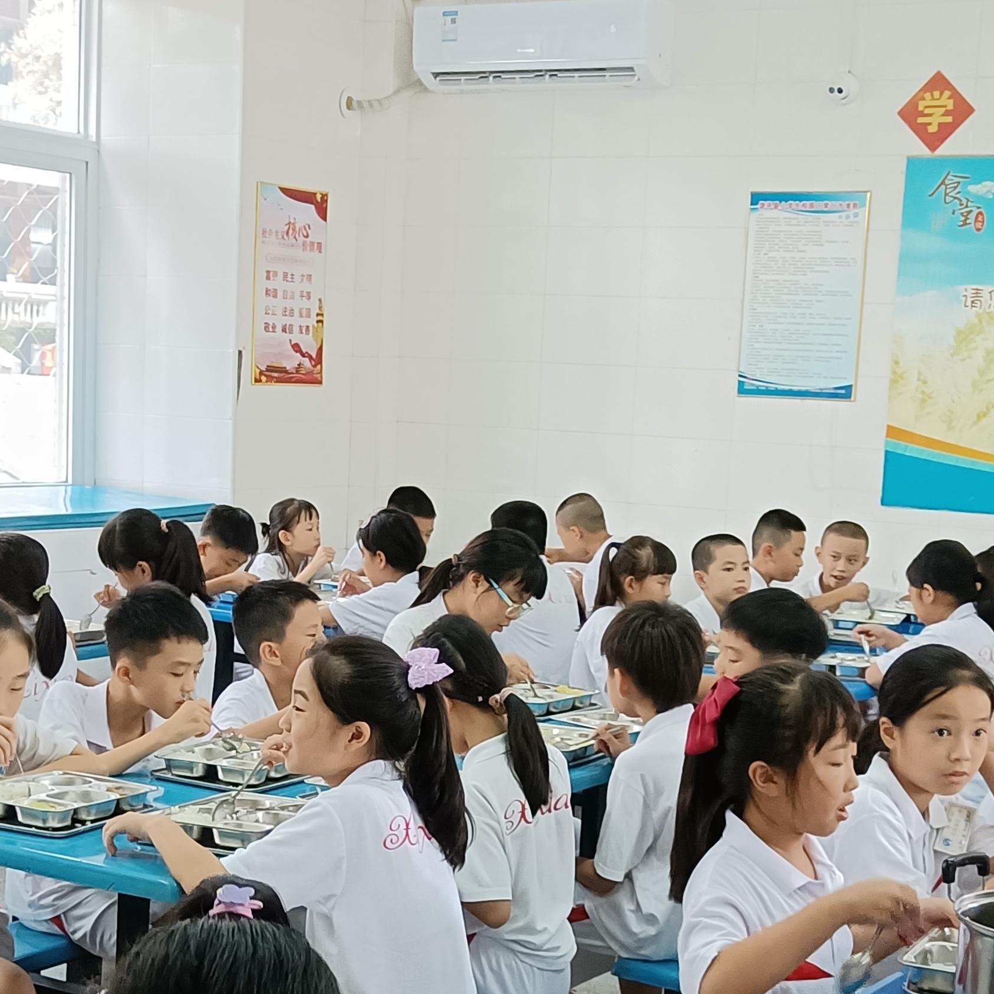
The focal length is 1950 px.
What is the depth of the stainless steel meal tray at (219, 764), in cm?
421.1
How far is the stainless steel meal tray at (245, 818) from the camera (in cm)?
373.2
